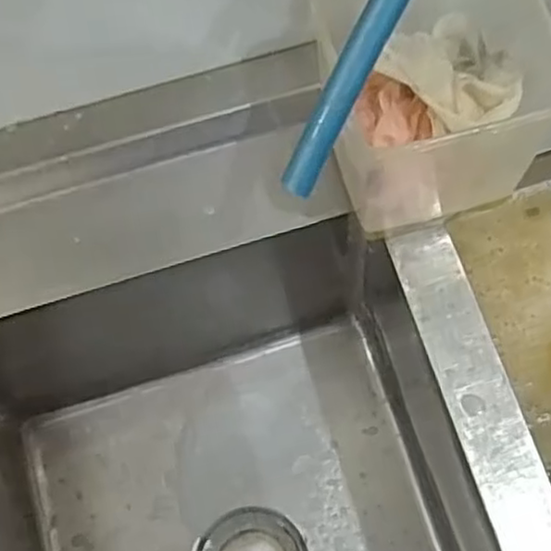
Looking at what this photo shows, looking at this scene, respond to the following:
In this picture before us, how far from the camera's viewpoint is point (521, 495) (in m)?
0.468

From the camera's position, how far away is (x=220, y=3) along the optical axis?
531mm

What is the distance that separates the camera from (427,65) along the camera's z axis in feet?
1.450

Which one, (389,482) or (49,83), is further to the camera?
(389,482)

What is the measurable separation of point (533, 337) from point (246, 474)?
0.343 metres

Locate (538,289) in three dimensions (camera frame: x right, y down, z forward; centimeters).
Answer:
(23.0, 1.2, 59.4)

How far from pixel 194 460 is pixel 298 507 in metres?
0.123

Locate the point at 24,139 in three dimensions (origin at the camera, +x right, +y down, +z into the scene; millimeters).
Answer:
(-195, -105, 577)

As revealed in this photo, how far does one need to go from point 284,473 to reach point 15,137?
1.378ft

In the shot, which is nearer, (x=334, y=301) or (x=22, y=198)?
(x=22, y=198)

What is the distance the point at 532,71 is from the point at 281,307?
16.32 inches

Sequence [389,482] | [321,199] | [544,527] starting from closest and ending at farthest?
[544,527] → [321,199] → [389,482]

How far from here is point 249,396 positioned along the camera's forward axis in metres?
0.774

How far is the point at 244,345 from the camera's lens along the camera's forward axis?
0.791 meters

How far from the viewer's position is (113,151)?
578 mm

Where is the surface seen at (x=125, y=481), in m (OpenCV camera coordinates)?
(-0.158, 0.218, 0.744)

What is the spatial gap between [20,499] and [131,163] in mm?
380

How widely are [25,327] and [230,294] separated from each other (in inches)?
8.58

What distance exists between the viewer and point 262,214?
0.585 metres

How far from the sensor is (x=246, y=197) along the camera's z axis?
1.916 feet

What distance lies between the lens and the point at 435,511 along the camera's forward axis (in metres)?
0.695

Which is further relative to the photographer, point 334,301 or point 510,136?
point 334,301

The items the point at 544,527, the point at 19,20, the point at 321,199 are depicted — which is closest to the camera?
the point at 544,527
